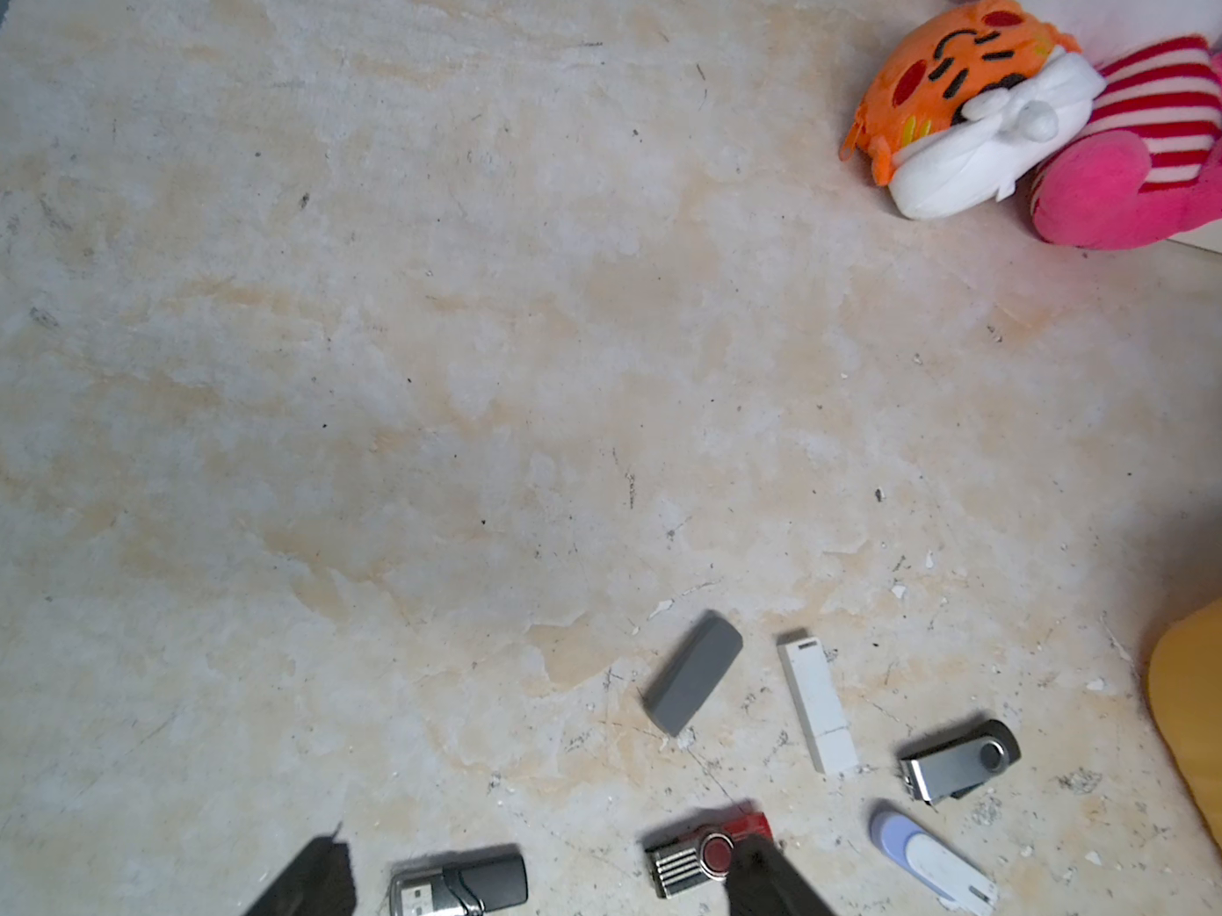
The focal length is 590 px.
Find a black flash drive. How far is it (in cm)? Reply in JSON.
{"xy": [450, 894], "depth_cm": 23.3}
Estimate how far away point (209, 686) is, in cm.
24.4
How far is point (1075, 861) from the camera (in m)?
0.274
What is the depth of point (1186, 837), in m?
0.283
